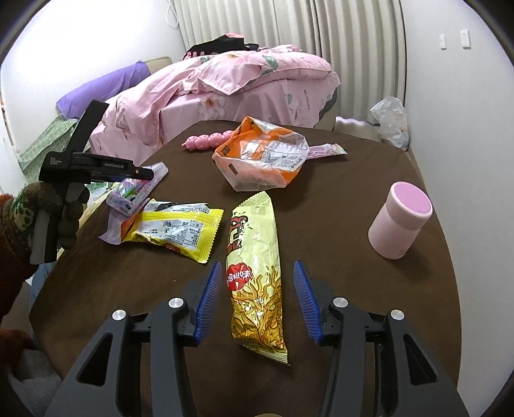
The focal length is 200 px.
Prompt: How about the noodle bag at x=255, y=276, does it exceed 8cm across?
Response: no

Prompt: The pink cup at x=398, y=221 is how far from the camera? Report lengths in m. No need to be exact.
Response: ~0.15m

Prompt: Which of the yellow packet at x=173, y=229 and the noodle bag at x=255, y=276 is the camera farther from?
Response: the yellow packet

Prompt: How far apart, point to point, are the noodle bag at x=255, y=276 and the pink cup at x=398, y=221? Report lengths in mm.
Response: ~135mm

